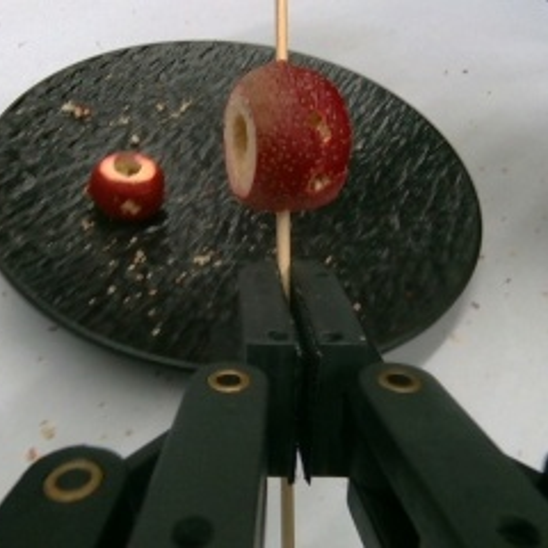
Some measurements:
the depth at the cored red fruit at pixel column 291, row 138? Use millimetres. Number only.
77
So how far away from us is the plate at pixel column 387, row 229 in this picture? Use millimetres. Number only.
206
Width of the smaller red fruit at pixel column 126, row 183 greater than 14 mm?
Yes
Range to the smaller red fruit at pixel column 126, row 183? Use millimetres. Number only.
187
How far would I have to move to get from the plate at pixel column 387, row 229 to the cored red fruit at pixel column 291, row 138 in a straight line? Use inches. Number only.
5.5
